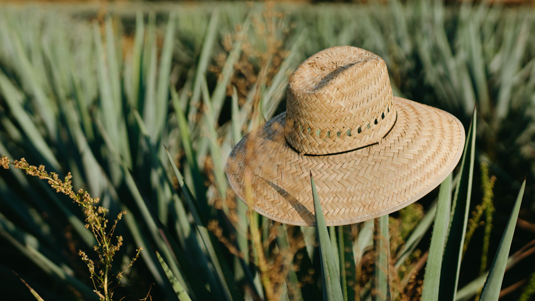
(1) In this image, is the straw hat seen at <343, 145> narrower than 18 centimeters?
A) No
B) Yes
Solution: A
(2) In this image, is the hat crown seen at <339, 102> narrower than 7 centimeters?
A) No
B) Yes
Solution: A
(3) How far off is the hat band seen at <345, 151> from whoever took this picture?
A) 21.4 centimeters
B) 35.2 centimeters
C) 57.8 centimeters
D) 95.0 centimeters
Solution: C
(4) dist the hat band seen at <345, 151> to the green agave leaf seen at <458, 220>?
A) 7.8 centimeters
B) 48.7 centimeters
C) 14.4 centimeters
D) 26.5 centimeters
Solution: D
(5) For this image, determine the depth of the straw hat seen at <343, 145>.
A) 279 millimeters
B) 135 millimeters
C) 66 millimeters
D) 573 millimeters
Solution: D
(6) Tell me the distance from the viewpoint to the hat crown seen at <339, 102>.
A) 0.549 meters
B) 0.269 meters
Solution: A
